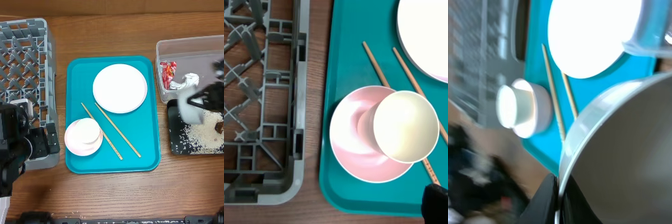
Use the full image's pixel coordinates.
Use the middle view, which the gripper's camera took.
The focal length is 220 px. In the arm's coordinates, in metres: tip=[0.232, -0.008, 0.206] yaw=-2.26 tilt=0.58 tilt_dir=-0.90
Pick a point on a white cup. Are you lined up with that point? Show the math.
White cup: pixel (406, 126)
Spot straight below the gripper: (299, 163)
Gap right in the image ≈ 0.118 m
Gap up in the image ≈ 0.038 m
Image right, in the arm's axes = (cos(yaw), sin(yaw)) = (cos(-2.26), sin(-2.26)) = (-0.636, -0.772)
Image up, in the arm's axes = (-sin(yaw), cos(yaw)) = (0.772, -0.636)
Move = gap right * image right + gap up * image up = 0.118 * (-0.636, -0.772) + 0.038 * (0.772, -0.636) = (-0.046, -0.115) m
Target = tip + move = (0.232, -0.008) + (-0.046, -0.115) = (0.186, -0.123) m
Length of the move = sqrt((-0.046)^2 + (-0.115)^2) = 0.124 m
Lined up (within 0.02 m)? 0.124 >= 0.02, so no
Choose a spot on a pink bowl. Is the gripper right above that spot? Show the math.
Pink bowl: pixel (352, 147)
Spot straight below the gripper: (299, 163)
Gap right in the image ≈ 0.079 m
Gap up in the image ≈ 0.011 m
Image right, in the arm's axes = (cos(yaw), sin(yaw)) = (cos(-2.26), sin(-2.26)) = (-0.636, -0.772)
Image up, in the arm's axes = (-sin(yaw), cos(yaw)) = (0.772, -0.636)
Move = gap right * image right + gap up * image up = 0.079 * (-0.636, -0.772) + 0.011 * (0.772, -0.636) = (-0.042, -0.068) m
Target = tip + move = (0.232, -0.008) + (-0.042, -0.068) = (0.190, -0.076) m
Length of the move = sqrt((-0.042)^2 + (-0.068)^2) = 0.080 m
Lined up (within 0.02 m)? 0.080 >= 0.02, so no
